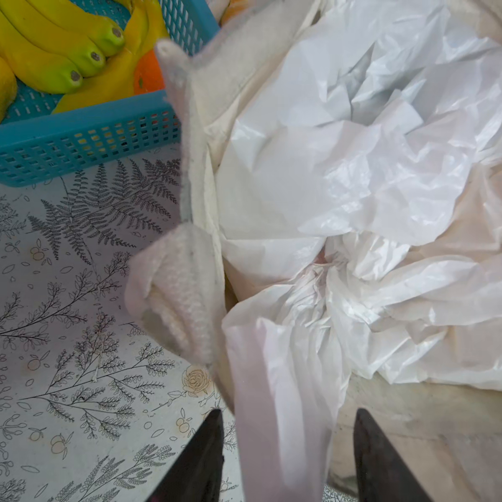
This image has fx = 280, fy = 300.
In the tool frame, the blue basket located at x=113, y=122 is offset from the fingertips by 13.4 cm to the left, 8.2 cm up and 18.2 cm forward.
